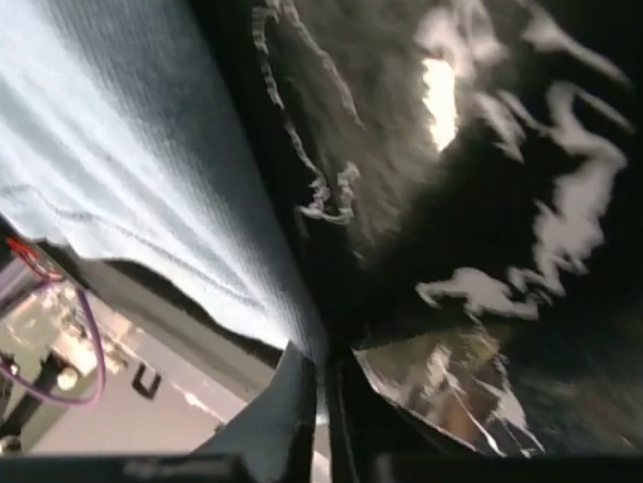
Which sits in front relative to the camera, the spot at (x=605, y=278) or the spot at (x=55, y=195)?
the spot at (x=605, y=278)

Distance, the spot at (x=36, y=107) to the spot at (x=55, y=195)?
5.4 cm

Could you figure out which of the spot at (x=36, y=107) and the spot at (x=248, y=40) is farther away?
the spot at (x=36, y=107)

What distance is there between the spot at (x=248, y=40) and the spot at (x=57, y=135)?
8.9 cm

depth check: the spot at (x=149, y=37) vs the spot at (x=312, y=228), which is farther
the spot at (x=312, y=228)

